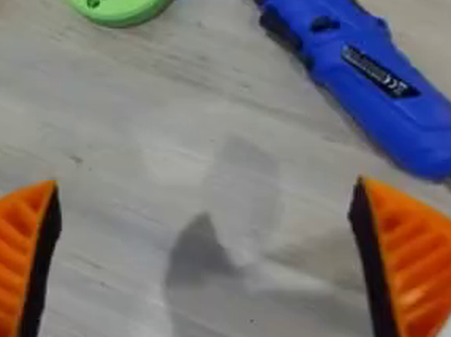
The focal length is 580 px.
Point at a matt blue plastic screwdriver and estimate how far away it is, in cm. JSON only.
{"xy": [334, 34], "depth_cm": 34.3}
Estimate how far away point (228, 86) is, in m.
0.395
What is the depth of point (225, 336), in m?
0.378
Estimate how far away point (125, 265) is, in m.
0.393
